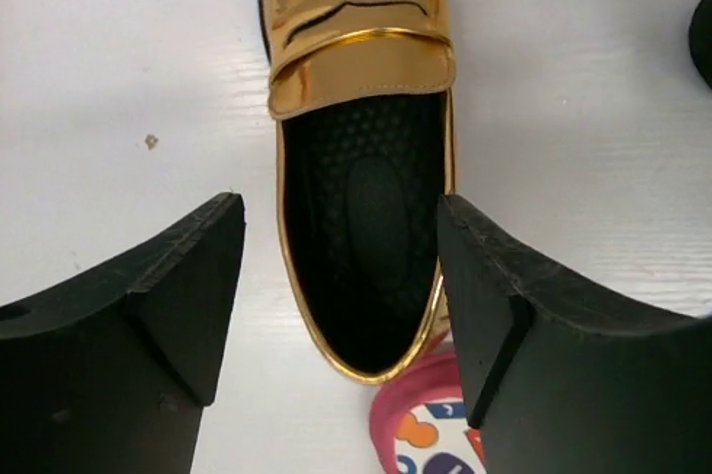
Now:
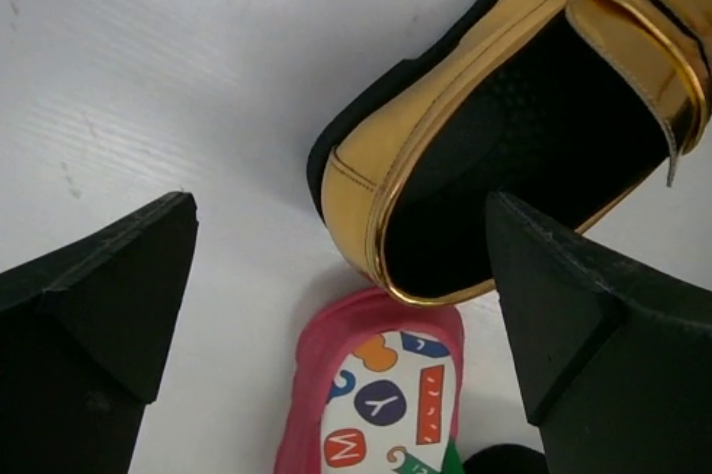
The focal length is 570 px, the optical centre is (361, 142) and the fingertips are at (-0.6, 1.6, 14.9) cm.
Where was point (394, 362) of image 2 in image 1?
[436, 434]
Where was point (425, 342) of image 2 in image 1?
[451, 405]
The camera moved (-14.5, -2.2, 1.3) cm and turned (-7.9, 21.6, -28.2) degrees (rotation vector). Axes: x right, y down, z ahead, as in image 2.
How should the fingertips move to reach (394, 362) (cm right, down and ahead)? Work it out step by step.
Match in image 1: (436, 434)
Lens distortion: small
With the camera's turn undone = (436, 434) rotated by (7.9, -21.6, 28.2) degrees = (97, 306)
Parallax in x = 97 - 394 = -297 px
Pixels from centre = 97 - 361 = -264 px
Depth = (focal length · move right - pixels from centre · move ahead) / parallax = (570 · (-14.5) - (-264) · 1.3) / (-297) = (-8265 - (-343.2)) / (-297) = -7921.8 / (-297) = 26.7 cm
Right of the camera = (x - centre x) · depth / focal length = (394 - 361) · 26.7 / 570 = 1.5 cm
Down from the camera = (y - centre y) · depth / focal length = (362 - 142) · 26.7 / 570 = 10.3 cm
From the fingertips = (right, down, depth) - fingertips = (1.5, 10.3, 26.7) - (-0.6, 1.6, 14.9) = (2.1, 8.7, 11.8) cm
Would the fingertips close on that exact spot? no
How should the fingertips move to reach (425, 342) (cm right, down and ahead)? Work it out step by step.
Match in image 1: (451, 405)
Lens distortion: small
With the camera's turn undone = (451, 405) rotated by (7.9, -21.6, 28.2) degrees = (125, 286)
Parallax in x = 125 - 425 = -300 px
Pixels from centre = 125 - 361 = -236 px
Depth = (focal length · move right - pixels from centre · move ahead) / parallax = (570 · (-14.5) - (-236) · 1.3) / (-300) = (-8265 - (-306.8)) / (-300) = -7958.2 / (-300) = 26.5 cm
Right of the camera = (x - centre x) · depth / focal length = (425 - 361) · 26.5 / 570 = 3.0 cm
Down from the camera = (y - centre y) · depth / focal length = (342 - 142) · 26.5 / 570 = 9.3 cm
From the fingertips = (right, down, depth) - fingertips = (3.0, 9.3, 26.5) - (-0.6, 1.6, 14.9) = (3.6, 7.7, 11.6) cm
Would the fingertips close on that exact spot? no
